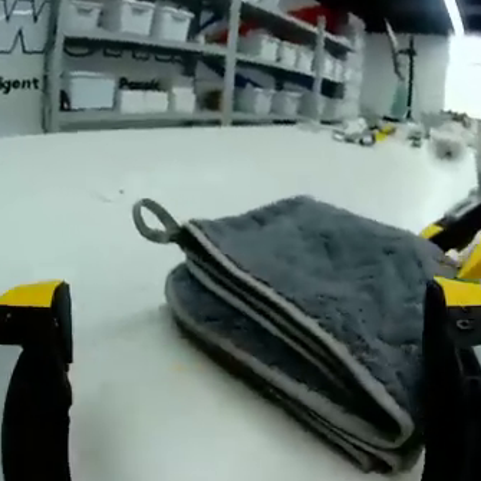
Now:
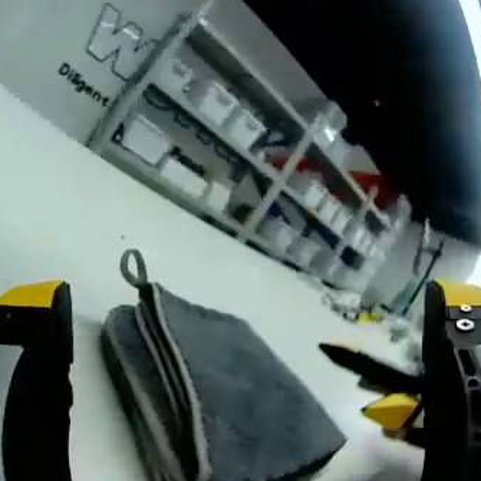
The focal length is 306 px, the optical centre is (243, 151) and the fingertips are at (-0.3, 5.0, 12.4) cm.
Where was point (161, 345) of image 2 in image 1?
[243, 292]
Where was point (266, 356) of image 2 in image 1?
[350, 223]
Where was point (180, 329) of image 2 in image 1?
[250, 258]
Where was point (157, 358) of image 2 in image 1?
[248, 310]
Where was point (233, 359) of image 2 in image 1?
[324, 251]
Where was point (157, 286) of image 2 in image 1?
[193, 224]
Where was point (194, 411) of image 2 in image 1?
[332, 345]
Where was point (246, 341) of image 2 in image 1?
[319, 219]
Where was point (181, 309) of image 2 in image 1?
[236, 232]
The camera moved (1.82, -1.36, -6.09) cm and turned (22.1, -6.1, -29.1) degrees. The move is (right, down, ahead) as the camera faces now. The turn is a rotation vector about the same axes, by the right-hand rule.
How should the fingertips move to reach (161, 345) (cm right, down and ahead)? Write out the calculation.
Match in image 1: (243, 292)
Lens distortion: too large to triangulate
Depth ≈ 17.1 cm
Right of the camera ≈ -5.5 cm
Down from the camera ≈ 13.1 cm
Offset = (right, down, depth) - fingertips = (-5.5, 13.1, 17.1) - (-0.3, 5.0, 12.4) = (-5.2, 8.1, 4.7) cm
Is that point where the fingertips would close? no
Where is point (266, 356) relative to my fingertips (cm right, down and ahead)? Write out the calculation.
Match in image 1: (350, 223)
Lens distortion: too large to triangulate
Depth ≈ 24.8 cm
Right of the camera ≈ 2.2 cm
Down from the camera ≈ 20.0 cm
Offset = (right, down, depth) - fingertips = (2.2, 20.0, 24.8) - (-0.3, 5.0, 12.4) = (2.5, 15.0, 12.4) cm
Is that point where the fingertips would close? no
